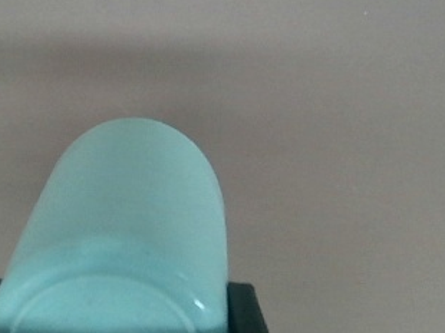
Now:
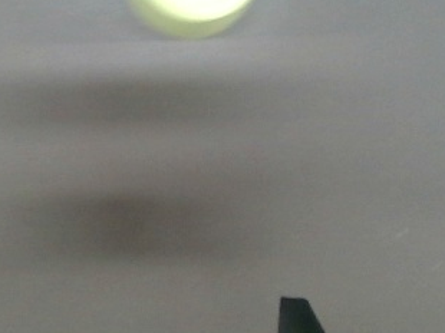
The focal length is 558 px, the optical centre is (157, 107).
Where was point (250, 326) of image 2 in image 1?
[198, 55]
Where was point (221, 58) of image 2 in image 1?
out of view
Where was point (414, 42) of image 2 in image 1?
out of view
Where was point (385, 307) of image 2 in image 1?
[314, 47]
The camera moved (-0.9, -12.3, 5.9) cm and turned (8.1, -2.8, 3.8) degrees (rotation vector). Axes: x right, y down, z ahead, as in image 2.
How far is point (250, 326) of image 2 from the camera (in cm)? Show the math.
In image 1: (198, 55)
Lens distortion: small
Without the rotation = (198, 55) rotated by (-8.1, 2.8, -3.8) degrees = (224, 130)
Parallax in y = 130 - 326 = -196 px
Pixels from centre = 130 - 107 = 23 px
Depth = (focal length * move down - pixels from centre * move ahead) / parallax = (558 * (-12.3) - 23 * 5.9) / (-196) = (-6863.4 - 135.7) / (-196) = -6999.1 / (-196) = 35.7 cm
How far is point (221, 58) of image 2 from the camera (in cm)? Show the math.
In image 1: out of view, so can't triangulate
Depth: about 32.9 cm
